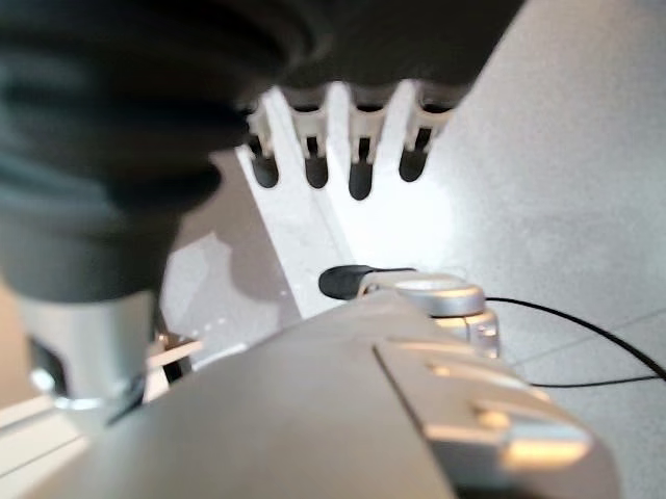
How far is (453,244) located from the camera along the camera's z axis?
0.580 metres

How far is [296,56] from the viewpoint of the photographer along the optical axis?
65mm

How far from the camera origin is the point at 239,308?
69.5cm

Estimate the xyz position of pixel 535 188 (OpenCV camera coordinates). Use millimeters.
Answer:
(361, -127, 546)

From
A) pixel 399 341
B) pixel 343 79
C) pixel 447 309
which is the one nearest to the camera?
pixel 343 79

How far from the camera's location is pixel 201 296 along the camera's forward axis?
28.21 inches

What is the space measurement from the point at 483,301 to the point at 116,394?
0.233 metres

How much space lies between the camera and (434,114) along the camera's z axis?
0.440ft

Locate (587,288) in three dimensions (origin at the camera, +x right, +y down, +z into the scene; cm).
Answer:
(42.8, 3.7, 52.2)

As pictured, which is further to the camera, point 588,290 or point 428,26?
point 588,290

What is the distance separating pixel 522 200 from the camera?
0.552 m

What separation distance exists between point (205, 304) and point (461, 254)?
0.524 m

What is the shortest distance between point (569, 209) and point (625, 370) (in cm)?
26.3

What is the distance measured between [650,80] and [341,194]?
1.698ft

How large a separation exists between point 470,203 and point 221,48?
1.968 ft

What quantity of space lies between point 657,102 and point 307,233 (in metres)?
0.602

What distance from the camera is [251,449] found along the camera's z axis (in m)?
0.061

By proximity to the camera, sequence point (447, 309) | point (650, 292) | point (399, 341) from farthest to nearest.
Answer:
point (650, 292) → point (447, 309) → point (399, 341)

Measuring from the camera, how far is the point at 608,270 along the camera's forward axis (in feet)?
1.688

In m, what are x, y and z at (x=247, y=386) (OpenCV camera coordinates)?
(-0.018, 0.030, 0.082)

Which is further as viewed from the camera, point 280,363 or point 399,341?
point 399,341

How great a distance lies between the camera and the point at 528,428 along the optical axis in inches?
3.01

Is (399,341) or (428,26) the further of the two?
(399,341)
